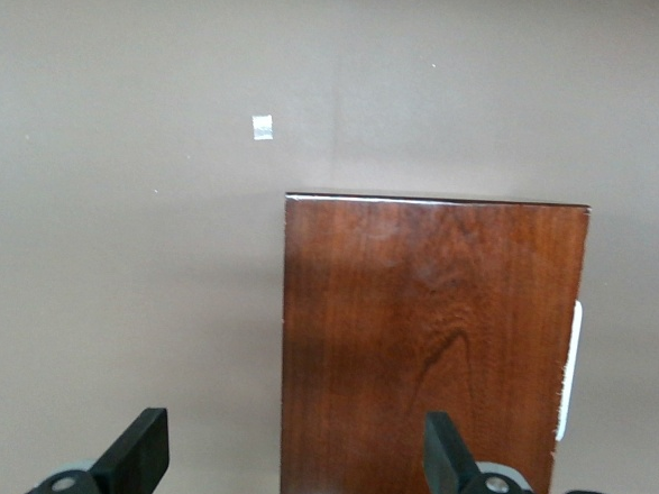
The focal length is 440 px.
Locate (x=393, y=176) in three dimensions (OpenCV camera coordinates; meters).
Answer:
(0.083, -0.091, 0.570)

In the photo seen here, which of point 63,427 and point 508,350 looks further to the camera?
point 63,427

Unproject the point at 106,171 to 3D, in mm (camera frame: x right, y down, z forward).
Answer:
(-299, -101, 577)

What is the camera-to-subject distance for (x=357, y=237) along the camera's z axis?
1.216 feet

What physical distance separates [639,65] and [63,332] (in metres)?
0.844

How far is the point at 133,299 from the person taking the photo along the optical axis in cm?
60.3

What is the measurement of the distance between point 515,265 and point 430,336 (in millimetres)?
95

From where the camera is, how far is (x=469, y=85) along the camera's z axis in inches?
21.69

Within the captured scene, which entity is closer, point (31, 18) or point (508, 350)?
point (508, 350)

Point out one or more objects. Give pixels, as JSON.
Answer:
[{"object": "handle", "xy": [568, 369]}]

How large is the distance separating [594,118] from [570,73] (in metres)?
0.064

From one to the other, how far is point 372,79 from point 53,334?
1.858 ft

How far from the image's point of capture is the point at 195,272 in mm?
595

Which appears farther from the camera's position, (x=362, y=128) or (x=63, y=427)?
(x=63, y=427)

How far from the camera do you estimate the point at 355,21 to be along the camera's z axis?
0.542 meters

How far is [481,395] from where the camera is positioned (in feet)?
1.279

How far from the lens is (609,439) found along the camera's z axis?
62.0 cm

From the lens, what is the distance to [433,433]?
0.454 ft
